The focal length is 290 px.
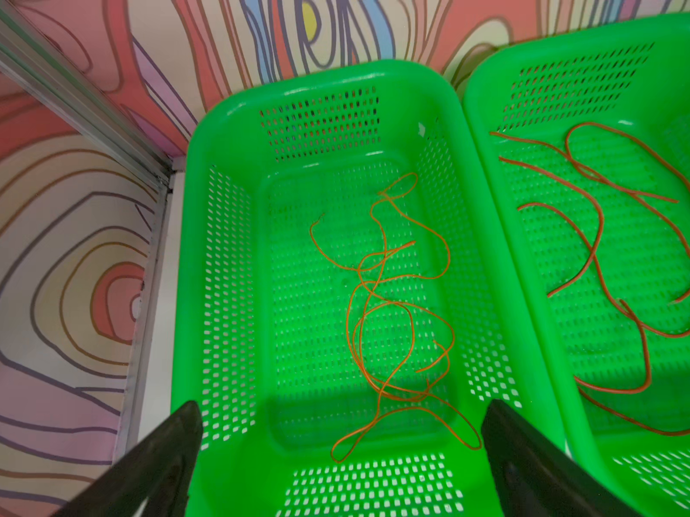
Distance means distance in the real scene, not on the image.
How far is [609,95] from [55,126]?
60.4 cm

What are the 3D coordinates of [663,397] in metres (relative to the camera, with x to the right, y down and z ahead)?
(0.283, 0.116, 0.261)

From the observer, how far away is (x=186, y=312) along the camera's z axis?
234mm

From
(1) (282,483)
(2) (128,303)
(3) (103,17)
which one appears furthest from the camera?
(2) (128,303)

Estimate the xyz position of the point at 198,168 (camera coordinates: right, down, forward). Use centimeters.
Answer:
(-14.3, -8.2, 27.9)

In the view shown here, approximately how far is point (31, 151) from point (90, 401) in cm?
25.3

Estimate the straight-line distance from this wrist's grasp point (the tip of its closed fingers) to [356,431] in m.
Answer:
0.212

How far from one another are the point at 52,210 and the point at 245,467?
30.9 cm

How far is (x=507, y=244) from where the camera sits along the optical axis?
0.725 ft

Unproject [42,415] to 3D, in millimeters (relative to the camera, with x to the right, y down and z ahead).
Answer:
(-292, 141, 278)

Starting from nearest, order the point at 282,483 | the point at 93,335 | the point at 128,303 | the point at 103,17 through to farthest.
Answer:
the point at 282,483
the point at 103,17
the point at 93,335
the point at 128,303

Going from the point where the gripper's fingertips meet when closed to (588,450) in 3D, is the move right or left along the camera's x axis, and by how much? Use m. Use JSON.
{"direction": "right", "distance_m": 0.150}

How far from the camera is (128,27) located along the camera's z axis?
0.273 m

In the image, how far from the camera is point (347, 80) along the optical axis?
0.957 feet

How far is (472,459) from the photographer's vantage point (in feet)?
0.762

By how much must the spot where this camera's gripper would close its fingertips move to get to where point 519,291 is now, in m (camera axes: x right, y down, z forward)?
(0.127, -0.027, 0.114)

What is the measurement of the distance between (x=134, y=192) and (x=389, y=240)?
360 mm

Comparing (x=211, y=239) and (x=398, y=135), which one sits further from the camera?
(x=398, y=135)

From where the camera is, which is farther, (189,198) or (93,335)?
(93,335)

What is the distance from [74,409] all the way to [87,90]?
325mm

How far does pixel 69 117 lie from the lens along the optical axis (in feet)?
1.031

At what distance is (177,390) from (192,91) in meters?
0.308

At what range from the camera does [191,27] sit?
0.277m

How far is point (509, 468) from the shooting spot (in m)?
0.080

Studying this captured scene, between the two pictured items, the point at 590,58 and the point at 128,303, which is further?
the point at 128,303

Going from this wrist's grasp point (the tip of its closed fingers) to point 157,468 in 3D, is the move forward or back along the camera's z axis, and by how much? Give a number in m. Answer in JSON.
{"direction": "back", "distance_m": 0.020}

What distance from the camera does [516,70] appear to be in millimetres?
282
